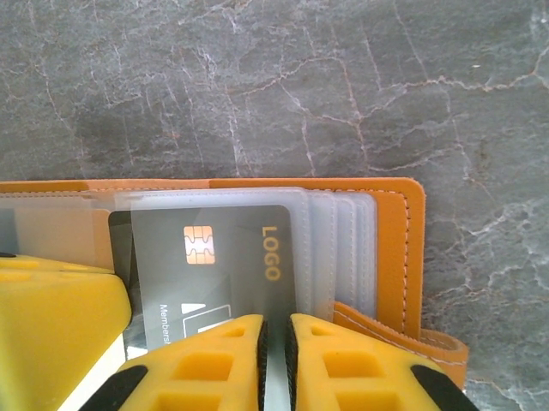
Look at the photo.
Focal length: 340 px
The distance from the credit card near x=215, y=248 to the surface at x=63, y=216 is 0.055 m.
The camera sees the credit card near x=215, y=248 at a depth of 0.090 m.
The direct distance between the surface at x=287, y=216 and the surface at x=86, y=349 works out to 0.060 m.
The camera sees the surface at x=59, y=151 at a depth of 0.117 m.
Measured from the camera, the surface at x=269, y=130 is 0.095 m away.
